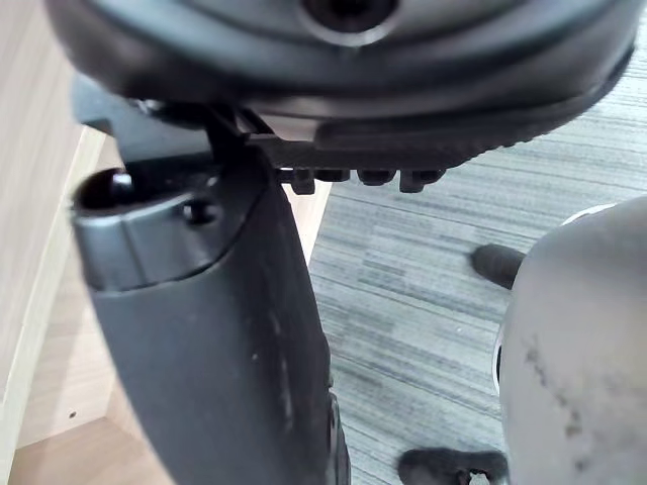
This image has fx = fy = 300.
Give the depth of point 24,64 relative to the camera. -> 26.4 cm
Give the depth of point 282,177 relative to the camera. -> 9.7 cm
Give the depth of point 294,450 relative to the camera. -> 6.6 cm
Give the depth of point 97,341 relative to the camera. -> 63.0 cm
